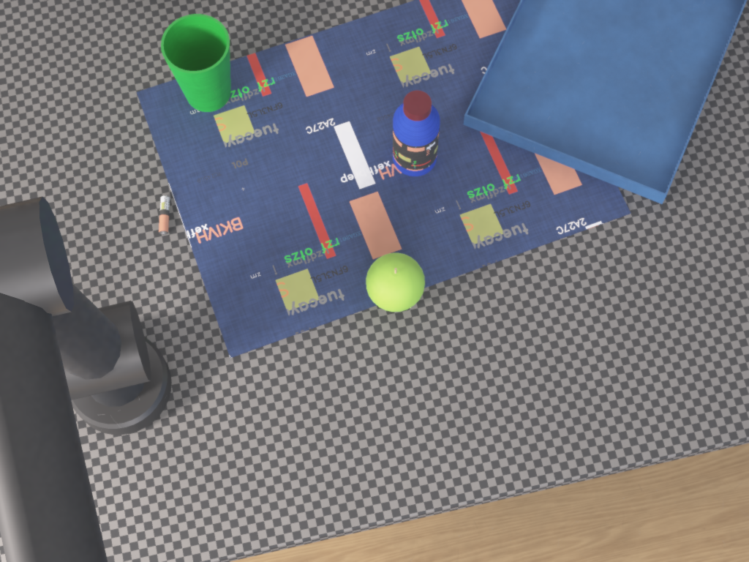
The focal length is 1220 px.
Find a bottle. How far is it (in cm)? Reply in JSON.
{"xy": [415, 135], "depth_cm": 131.5}
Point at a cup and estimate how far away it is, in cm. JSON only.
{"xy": [200, 53], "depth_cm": 141.3}
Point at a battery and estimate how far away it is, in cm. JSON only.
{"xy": [164, 215], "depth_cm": 137.8}
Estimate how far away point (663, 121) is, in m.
1.421
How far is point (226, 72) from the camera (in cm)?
137.3
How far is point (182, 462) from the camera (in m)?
1.288
